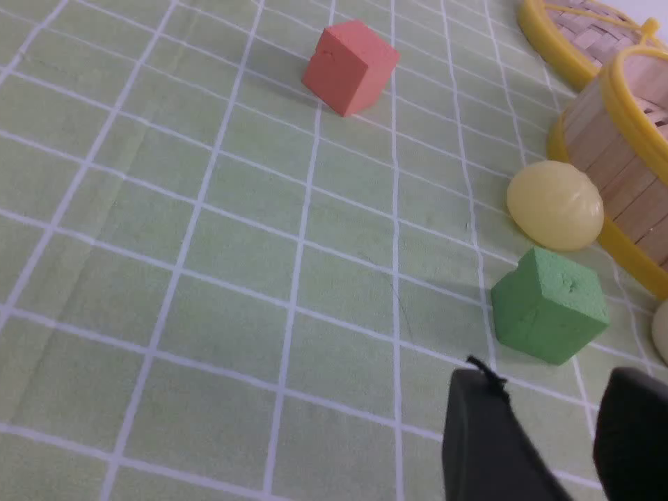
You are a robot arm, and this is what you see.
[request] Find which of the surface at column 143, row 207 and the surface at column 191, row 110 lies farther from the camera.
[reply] the surface at column 191, row 110
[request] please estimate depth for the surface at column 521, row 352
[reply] 29.2cm
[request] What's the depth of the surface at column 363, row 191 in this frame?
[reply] 32.1cm
